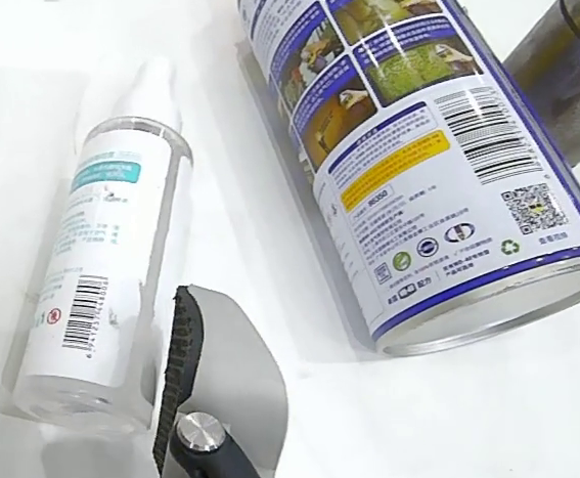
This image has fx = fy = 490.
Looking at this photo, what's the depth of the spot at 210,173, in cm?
~20.4 cm

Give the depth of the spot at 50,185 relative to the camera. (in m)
~0.176 m

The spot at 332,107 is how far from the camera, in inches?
~7.0 in

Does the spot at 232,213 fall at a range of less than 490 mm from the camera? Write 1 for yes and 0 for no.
1

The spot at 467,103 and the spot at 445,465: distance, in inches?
~4.5 in

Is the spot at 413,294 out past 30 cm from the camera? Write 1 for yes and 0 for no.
0

